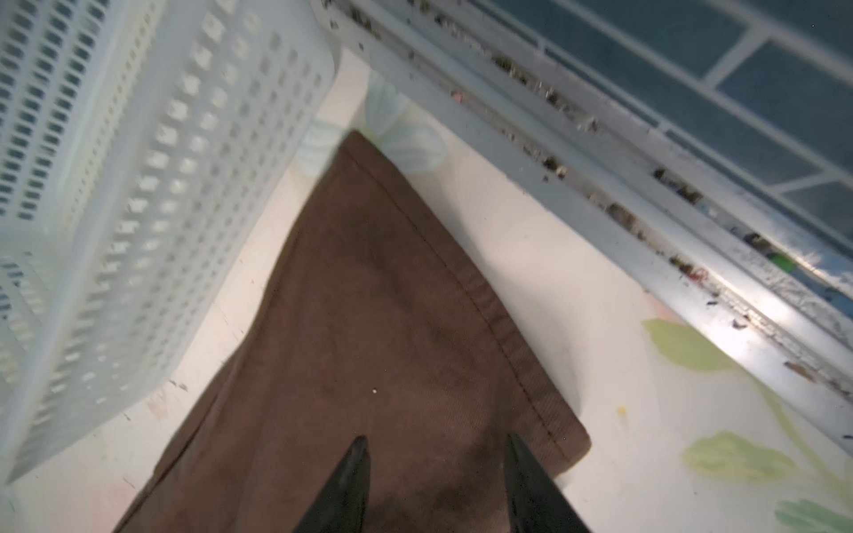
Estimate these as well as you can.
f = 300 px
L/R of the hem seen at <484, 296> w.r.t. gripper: Right.
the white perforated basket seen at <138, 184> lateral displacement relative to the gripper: 0.120 meters to the left.
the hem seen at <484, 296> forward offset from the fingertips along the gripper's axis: 0.086 meters.
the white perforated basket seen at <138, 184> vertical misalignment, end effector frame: 0.063 meters up.
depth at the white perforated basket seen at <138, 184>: 0.124 meters.
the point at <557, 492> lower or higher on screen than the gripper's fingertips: Lower.
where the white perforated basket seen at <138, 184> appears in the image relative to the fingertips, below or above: Above.
